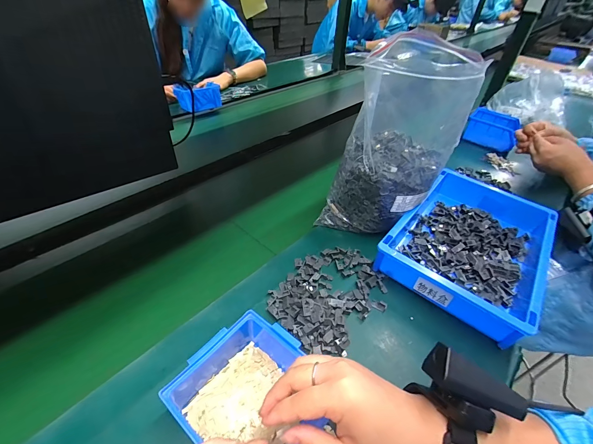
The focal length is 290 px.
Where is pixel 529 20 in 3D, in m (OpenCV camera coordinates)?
(0.711, -0.616, 0.880)

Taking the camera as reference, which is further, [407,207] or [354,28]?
[354,28]

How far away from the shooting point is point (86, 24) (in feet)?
1.371

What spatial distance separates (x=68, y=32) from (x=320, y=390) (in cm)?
55.9

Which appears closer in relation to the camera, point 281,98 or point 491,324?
point 491,324

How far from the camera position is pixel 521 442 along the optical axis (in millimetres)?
227

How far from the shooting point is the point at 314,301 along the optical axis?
41.0 cm

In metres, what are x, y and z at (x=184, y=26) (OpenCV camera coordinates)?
(-0.458, -0.797, 1.178)

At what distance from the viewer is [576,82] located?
1483mm

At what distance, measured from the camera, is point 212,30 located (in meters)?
1.229

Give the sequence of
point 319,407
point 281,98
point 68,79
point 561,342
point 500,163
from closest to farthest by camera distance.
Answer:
point 319,407
point 68,79
point 561,342
point 500,163
point 281,98

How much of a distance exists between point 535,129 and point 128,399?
92.9 cm

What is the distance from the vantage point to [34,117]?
42.8cm

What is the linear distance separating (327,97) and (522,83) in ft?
2.831

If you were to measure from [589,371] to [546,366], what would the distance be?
127 mm

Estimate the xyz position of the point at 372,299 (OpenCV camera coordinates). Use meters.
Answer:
(0.115, 0.117, 0.436)

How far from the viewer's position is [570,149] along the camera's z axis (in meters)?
0.566

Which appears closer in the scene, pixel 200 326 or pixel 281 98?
pixel 200 326

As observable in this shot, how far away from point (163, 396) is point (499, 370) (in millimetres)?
406

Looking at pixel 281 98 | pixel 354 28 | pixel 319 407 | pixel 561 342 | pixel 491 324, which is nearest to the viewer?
pixel 319 407

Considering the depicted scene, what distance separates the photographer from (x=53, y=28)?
0.399 m

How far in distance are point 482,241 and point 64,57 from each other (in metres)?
0.727

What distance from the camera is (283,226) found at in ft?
1.844
